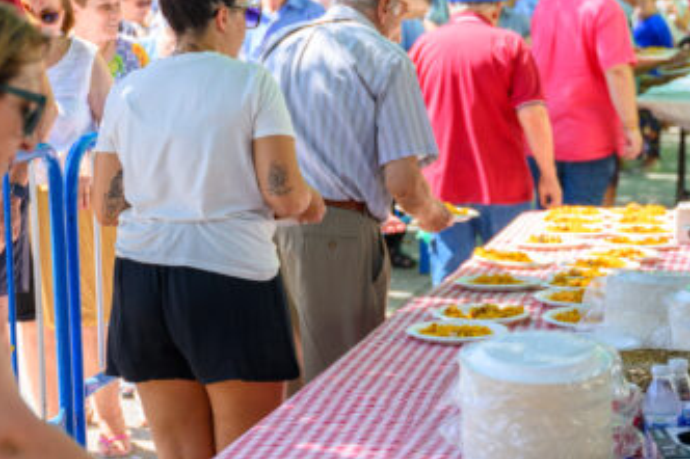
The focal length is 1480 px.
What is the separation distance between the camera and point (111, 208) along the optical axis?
4131 mm

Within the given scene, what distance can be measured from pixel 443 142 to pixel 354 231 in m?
2.21

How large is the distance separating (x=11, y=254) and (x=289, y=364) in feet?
5.01

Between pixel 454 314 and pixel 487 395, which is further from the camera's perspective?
pixel 454 314

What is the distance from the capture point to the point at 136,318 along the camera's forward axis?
3.93 metres

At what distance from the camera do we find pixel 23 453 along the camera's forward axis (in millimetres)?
1922

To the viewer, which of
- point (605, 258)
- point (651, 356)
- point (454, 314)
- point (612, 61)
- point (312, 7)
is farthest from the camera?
point (612, 61)

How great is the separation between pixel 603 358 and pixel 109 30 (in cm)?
430

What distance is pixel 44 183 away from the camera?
21.0 feet

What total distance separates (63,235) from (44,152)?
1.12ft

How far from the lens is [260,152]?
3.82 meters

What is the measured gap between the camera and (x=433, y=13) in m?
10.9

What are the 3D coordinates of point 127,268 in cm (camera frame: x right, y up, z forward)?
(-58, -11, 395)

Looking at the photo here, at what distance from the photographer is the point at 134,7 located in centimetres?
759

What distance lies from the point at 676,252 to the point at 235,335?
2.16 meters

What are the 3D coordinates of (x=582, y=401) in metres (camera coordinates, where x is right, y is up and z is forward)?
(0.44, -0.32, 2.76)

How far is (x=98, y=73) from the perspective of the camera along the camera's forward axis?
6.42 meters

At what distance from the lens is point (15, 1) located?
4859mm

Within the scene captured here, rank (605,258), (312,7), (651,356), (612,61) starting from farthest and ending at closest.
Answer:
(612,61) → (312,7) → (605,258) → (651,356)

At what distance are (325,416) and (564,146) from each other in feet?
16.7

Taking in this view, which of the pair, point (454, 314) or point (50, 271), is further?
point (50, 271)

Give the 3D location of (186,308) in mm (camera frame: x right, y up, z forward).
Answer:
(-417, -207, 3867)

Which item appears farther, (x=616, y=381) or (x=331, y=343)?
(x=331, y=343)
